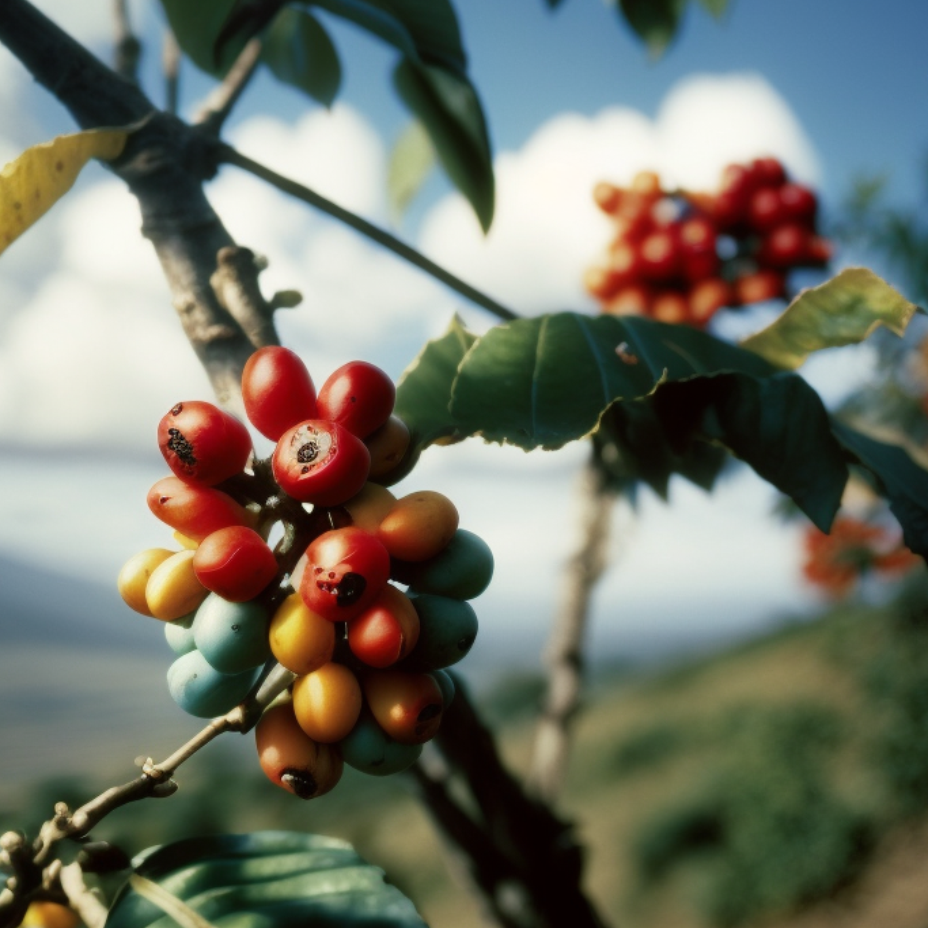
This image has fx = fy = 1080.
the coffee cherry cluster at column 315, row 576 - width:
2 inches
